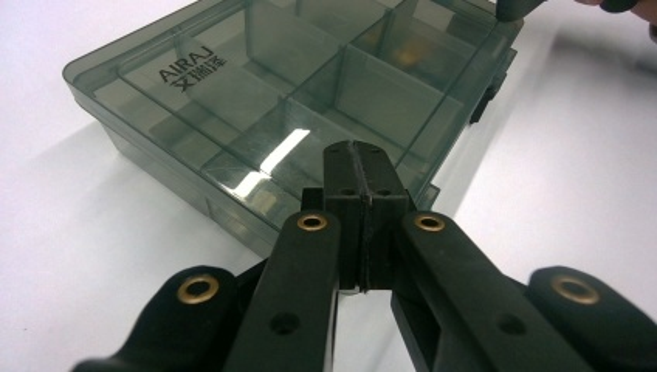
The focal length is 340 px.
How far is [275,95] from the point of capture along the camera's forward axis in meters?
0.139

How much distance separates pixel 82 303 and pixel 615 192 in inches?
10.80

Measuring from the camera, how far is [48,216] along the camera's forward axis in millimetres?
139

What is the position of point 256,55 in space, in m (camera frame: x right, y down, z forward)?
(-0.043, -0.078, 0.200)

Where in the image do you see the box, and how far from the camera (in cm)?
[256, 86], 14.2 cm

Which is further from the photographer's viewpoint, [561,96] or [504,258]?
[561,96]

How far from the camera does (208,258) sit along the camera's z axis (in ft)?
0.459

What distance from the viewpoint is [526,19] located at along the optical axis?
0.303 metres

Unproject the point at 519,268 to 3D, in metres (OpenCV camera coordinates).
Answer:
(0.091, 0.039, 0.160)

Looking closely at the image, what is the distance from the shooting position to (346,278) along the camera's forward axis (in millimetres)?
88

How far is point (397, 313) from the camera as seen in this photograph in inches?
3.33

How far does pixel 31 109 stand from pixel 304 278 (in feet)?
0.613

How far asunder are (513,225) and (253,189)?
0.136 meters

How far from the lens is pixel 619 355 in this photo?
4.7 centimetres

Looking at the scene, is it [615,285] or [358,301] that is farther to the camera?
[615,285]

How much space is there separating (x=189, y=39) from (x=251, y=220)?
0.096 metres

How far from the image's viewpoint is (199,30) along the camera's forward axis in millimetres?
161

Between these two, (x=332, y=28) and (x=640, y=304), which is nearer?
(x=640, y=304)
